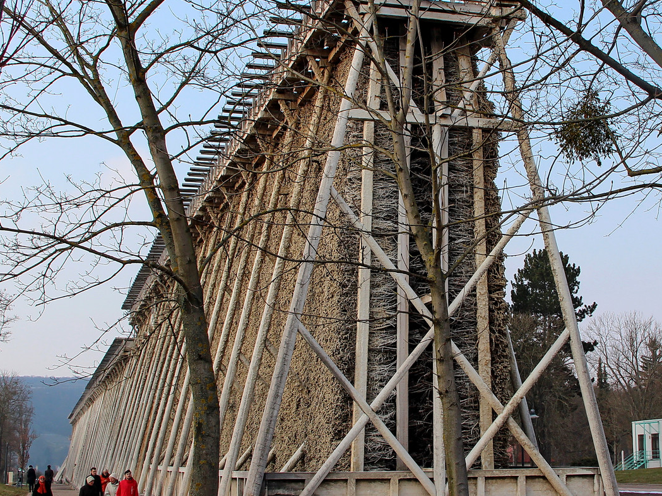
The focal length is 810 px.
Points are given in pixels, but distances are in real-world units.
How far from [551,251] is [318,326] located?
4.70 m

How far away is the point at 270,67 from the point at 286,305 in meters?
5.19

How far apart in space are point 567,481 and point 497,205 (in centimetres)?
495

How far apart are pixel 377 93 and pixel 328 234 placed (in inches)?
132

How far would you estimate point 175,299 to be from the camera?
7783mm

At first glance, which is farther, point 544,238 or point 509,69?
point 544,238

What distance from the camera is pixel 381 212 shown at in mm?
14320

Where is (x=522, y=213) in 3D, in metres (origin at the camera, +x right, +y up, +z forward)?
(2.41, 0.43, 10.37)

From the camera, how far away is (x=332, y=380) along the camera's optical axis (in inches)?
557

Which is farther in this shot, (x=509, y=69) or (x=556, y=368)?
(x=556, y=368)

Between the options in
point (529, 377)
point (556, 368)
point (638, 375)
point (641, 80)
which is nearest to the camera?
point (641, 80)

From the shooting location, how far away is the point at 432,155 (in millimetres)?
7759

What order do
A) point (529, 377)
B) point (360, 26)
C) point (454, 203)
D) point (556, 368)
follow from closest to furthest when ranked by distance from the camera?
point (360, 26)
point (529, 377)
point (454, 203)
point (556, 368)

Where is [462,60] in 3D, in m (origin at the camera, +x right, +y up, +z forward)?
(2.36, 3.38, 14.69)

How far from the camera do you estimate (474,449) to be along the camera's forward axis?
1196cm

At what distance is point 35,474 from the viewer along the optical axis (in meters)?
25.6

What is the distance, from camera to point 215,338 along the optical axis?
22491mm

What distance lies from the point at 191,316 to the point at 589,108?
4.07 m

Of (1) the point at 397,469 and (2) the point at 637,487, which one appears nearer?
(1) the point at 397,469

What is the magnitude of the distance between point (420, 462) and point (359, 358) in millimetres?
2719

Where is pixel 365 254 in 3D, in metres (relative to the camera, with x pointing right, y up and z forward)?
(0.56, -0.11, 13.20)

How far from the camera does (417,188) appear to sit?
15157mm

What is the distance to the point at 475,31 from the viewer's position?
1424cm
